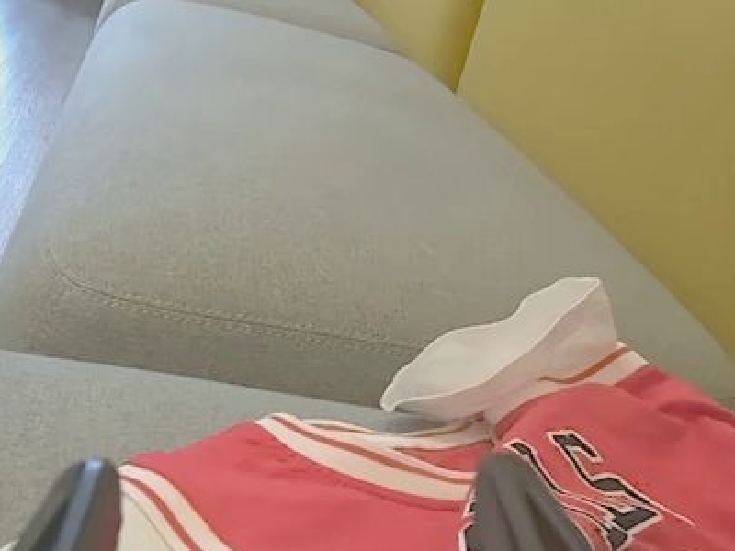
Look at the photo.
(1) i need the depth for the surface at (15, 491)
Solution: roughly 286 mm
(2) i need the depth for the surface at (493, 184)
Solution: roughly 899 mm
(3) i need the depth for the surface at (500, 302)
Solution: roughly 642 mm
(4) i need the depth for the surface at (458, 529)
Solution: roughly 312 mm
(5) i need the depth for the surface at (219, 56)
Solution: roughly 1104 mm
